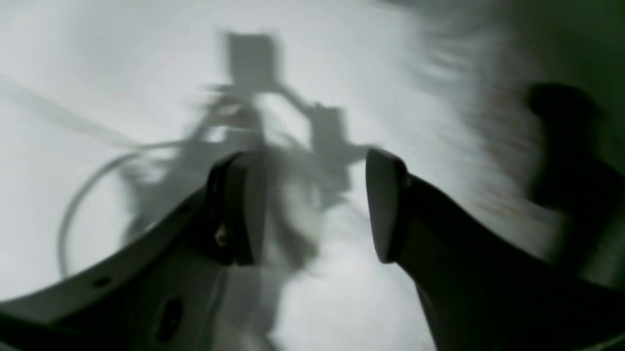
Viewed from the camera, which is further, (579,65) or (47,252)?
(579,65)

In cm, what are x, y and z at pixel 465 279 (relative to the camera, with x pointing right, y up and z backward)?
(3.5, -2.4, -6.1)

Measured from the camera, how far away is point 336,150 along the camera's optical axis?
0.23 m

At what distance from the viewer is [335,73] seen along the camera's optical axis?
225 millimetres

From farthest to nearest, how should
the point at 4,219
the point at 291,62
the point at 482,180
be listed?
the point at 482,180, the point at 291,62, the point at 4,219

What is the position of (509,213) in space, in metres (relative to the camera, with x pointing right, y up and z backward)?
(0.227, -0.044, -0.308)

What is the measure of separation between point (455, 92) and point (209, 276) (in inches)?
11.34

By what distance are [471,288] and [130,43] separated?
217mm

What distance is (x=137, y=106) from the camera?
0.564ft

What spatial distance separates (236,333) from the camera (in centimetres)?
19.7

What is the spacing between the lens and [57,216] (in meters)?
0.16

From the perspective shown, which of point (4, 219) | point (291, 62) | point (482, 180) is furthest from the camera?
point (482, 180)

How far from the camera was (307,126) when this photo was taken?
217 millimetres

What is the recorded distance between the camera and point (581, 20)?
324 mm

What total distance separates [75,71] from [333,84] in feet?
0.57

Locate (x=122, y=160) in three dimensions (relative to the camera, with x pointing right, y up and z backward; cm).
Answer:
(-12.1, 1.0, -16.9)

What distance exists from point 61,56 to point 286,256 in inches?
7.63

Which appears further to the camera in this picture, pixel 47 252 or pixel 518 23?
pixel 518 23

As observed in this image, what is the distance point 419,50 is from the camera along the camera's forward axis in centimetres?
25.9

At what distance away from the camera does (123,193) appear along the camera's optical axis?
0.17 metres

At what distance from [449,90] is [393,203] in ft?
0.79

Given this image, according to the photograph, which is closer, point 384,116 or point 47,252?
point 47,252

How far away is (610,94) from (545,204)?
0.22 metres
